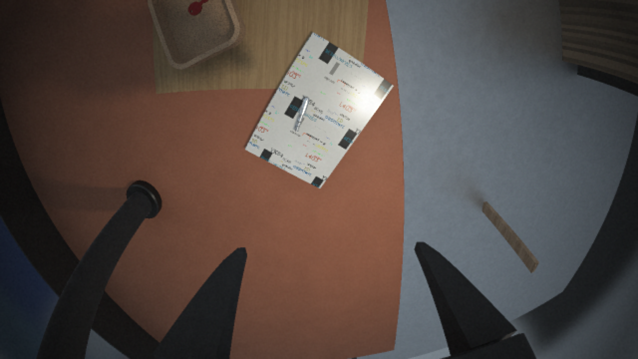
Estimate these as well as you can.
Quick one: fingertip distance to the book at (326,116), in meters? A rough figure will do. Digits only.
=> 0.30
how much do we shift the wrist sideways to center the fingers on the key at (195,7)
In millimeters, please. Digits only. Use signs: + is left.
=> +191
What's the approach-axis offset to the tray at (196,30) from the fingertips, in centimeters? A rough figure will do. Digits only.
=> 31
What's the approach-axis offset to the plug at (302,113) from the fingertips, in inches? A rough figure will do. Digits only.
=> 11
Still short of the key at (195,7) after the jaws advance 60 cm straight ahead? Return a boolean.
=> False
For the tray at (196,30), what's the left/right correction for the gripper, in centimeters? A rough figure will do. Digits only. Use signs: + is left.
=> +19
